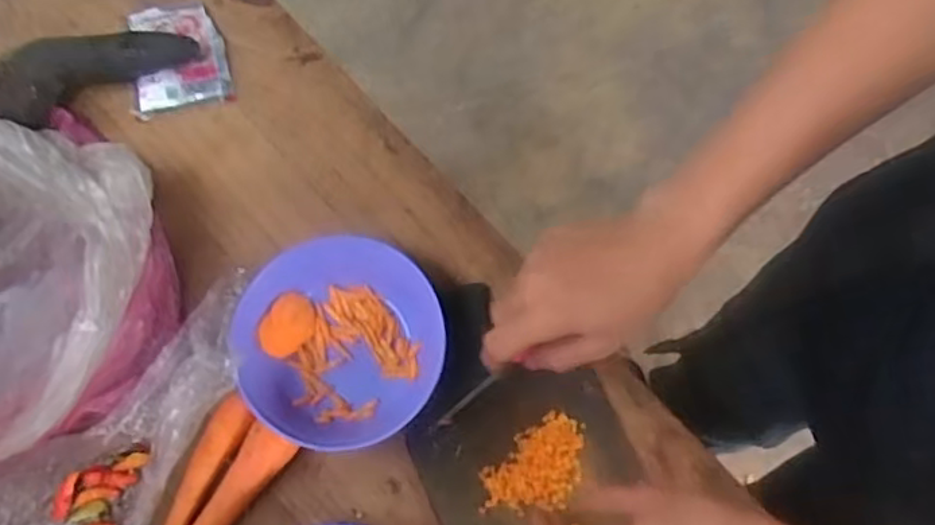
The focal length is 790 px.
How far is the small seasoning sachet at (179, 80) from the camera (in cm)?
64.5
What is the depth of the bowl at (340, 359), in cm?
55.5
